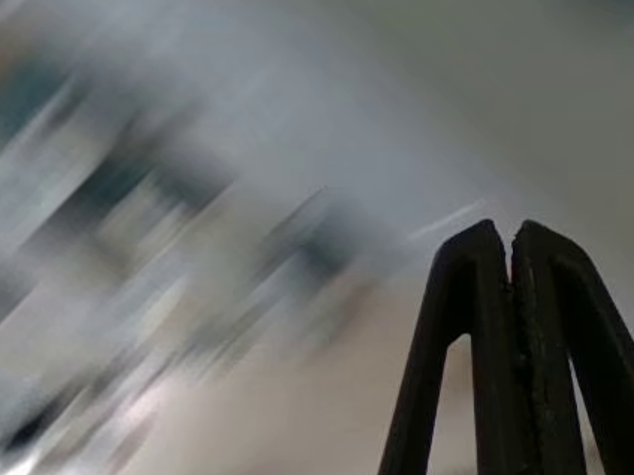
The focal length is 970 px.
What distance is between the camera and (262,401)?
1062 mm

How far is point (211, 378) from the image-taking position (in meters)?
1.245

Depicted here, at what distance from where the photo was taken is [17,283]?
1423 mm

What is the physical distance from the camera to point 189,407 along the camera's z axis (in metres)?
1.253

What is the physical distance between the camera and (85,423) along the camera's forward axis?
159.3 cm

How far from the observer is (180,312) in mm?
1252

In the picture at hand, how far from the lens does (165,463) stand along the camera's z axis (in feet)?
3.989
